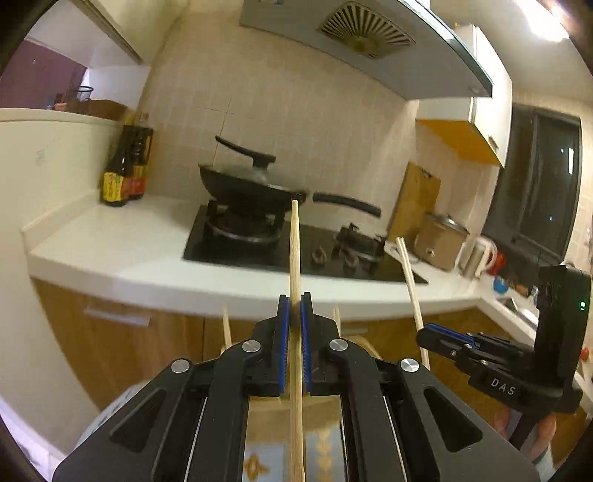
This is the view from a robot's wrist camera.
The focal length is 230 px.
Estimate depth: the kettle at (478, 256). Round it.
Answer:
35 inches
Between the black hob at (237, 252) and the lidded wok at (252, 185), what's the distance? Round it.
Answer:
6 inches
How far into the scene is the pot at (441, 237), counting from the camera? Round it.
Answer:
36 inches
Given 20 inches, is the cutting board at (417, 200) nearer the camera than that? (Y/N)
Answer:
N
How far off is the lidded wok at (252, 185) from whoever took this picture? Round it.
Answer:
19 inches
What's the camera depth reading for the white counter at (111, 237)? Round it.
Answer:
14 inches
